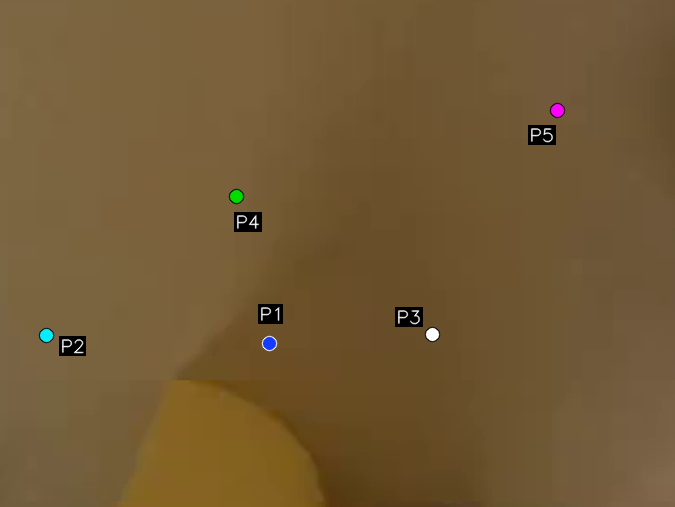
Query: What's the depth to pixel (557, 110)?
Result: 7.7 centimeters.
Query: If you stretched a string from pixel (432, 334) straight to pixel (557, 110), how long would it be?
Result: 2.7 centimeters.
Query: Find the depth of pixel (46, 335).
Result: 8.3 centimeters.
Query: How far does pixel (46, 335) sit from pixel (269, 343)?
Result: 2.6 centimeters.
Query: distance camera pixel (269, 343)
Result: 8.3 centimeters.
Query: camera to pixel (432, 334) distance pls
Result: 8.3 centimeters.
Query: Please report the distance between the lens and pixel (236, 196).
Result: 7.9 centimeters.
